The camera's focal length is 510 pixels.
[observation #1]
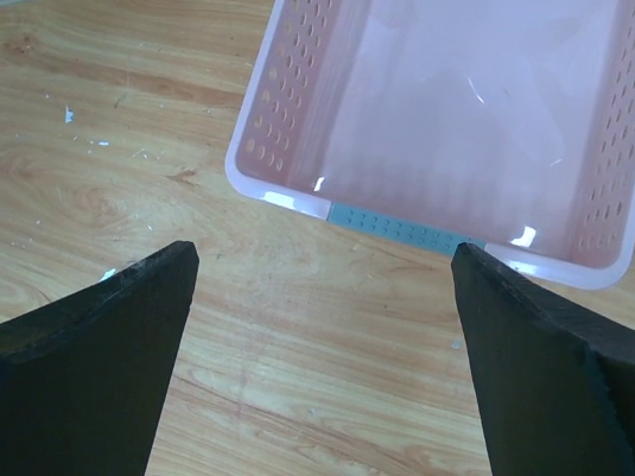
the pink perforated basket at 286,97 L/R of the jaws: left
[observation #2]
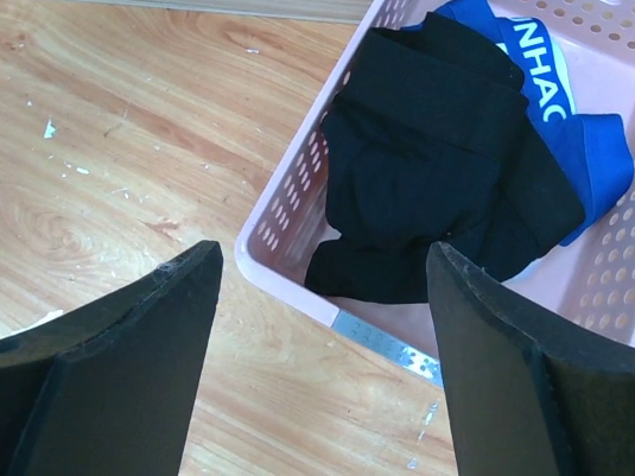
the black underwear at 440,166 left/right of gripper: right
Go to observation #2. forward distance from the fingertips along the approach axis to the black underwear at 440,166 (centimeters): 10
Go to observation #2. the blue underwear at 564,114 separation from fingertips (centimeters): 26
